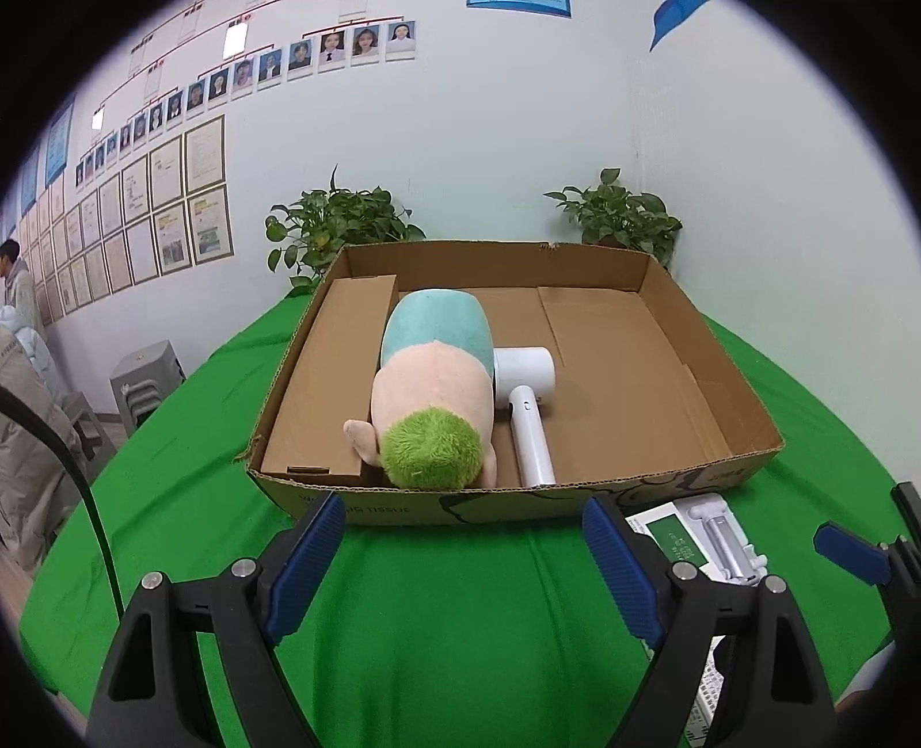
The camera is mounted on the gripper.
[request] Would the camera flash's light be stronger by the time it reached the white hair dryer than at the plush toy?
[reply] no
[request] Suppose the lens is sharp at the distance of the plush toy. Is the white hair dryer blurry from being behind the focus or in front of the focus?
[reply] behind the focus
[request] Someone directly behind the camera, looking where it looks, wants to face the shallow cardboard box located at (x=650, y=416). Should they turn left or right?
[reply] right
